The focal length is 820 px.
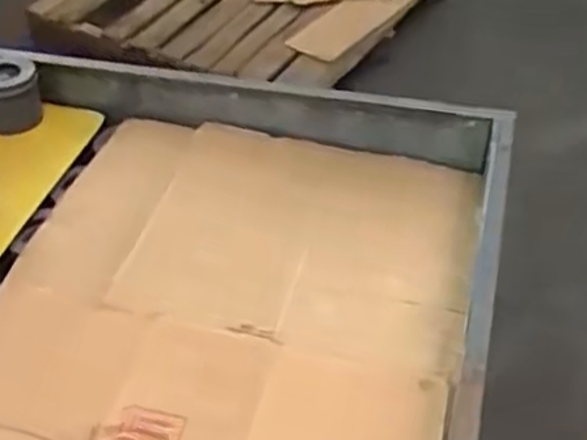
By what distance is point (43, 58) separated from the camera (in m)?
1.114

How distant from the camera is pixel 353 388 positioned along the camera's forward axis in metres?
0.835

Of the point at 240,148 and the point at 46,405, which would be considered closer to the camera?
the point at 46,405

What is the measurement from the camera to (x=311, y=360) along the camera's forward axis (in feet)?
2.773

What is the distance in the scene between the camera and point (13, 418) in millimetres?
768

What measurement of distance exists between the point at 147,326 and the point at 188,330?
0.138 feet

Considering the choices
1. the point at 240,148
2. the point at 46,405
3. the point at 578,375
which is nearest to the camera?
the point at 46,405

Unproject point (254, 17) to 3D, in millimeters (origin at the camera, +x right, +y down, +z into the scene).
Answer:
(-111, -569, 2318)

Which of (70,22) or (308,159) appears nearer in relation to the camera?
(308,159)

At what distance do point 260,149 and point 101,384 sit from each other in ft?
1.366

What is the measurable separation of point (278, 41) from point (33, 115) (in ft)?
3.915

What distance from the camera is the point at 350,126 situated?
1.064 m

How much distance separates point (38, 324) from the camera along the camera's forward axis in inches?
33.25

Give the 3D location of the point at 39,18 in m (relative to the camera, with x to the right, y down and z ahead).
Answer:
(-0.733, -0.581, 2.334)

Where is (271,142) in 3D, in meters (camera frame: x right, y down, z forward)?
(-0.030, -0.103, 1.083)

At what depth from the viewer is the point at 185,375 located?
78.4 centimetres

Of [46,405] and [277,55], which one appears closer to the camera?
[46,405]

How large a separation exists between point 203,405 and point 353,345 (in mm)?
181

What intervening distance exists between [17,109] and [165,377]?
1.665 feet

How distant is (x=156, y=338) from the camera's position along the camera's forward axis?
817 mm

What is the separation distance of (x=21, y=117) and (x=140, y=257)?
12.11 inches

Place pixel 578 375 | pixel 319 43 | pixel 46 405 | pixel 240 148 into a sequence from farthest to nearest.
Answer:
pixel 319 43 → pixel 578 375 → pixel 240 148 → pixel 46 405

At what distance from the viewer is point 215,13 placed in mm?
2381
